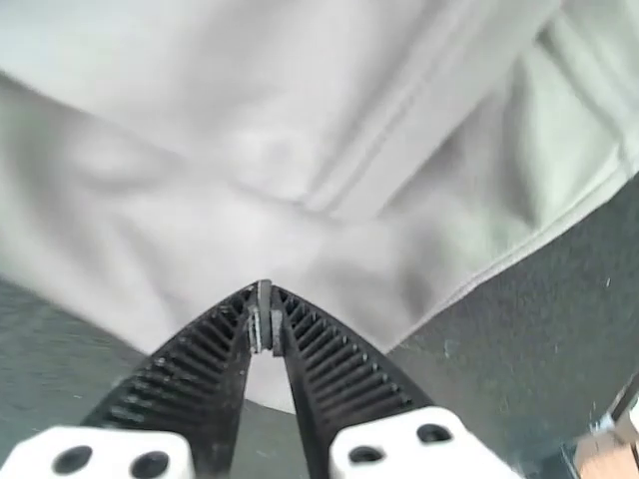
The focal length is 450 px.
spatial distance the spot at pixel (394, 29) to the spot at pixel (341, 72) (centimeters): 1.8
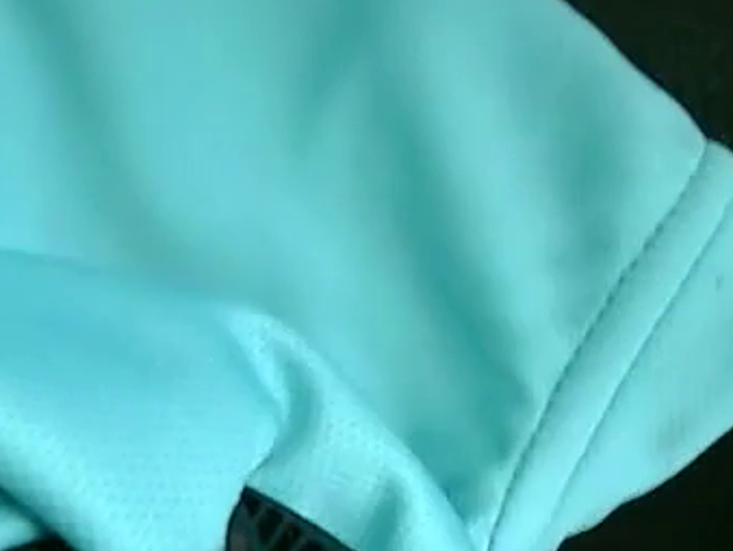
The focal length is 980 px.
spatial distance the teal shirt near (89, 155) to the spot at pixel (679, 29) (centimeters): 10.6
